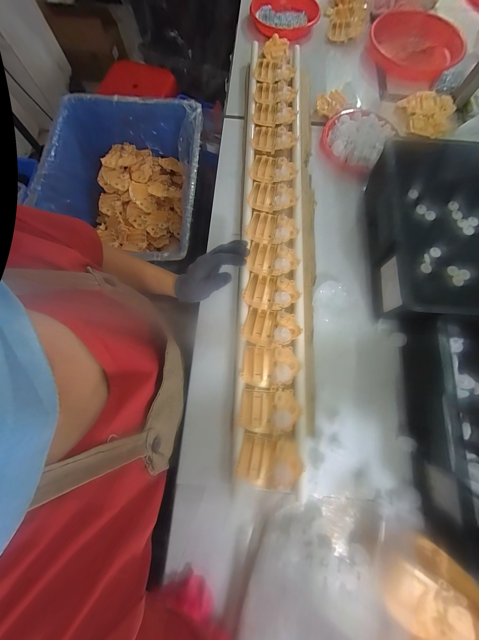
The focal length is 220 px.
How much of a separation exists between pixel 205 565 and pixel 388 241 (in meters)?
0.59

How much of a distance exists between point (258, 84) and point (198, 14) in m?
0.89

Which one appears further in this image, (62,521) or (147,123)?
(147,123)

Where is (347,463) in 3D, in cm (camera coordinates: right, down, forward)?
(18.2, 24.3, 37.5)

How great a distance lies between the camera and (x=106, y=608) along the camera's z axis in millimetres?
130

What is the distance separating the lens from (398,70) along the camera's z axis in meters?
0.62

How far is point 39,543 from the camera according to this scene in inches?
5.11

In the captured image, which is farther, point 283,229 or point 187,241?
point 187,241

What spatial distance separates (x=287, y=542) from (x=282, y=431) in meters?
0.16

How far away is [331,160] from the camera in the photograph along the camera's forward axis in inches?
20.76

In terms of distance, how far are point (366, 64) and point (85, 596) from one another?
1.27m

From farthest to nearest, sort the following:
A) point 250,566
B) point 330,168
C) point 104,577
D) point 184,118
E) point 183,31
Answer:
point 183,31
point 184,118
point 330,168
point 250,566
point 104,577

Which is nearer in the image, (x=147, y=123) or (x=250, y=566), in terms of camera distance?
(x=250, y=566)

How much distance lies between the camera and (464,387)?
15.64 inches

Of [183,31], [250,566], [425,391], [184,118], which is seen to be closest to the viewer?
[250,566]

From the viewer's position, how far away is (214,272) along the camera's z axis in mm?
382

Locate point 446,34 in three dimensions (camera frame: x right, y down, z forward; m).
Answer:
(0.621, -0.855, 0.662)

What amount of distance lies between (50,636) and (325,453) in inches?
14.41

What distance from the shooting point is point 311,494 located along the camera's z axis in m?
0.36

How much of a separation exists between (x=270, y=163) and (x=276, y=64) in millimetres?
326

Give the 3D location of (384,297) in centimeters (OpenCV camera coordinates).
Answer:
(25.8, -3.9, 39.2)

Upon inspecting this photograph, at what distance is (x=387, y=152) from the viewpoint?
1.377 feet

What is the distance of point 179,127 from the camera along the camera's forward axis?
0.72 m
